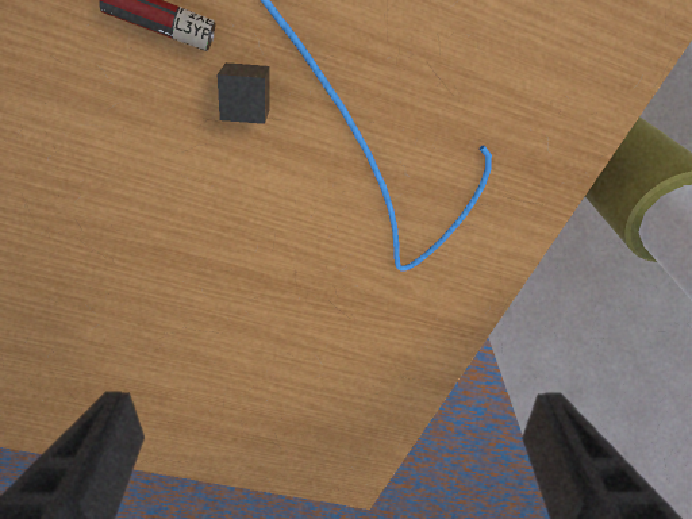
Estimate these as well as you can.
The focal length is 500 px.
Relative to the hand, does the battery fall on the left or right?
left

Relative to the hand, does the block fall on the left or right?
left

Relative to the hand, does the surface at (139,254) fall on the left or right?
left

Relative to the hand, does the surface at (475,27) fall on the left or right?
right

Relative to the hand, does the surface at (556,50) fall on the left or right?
right

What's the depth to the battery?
approx. 12.9 inches

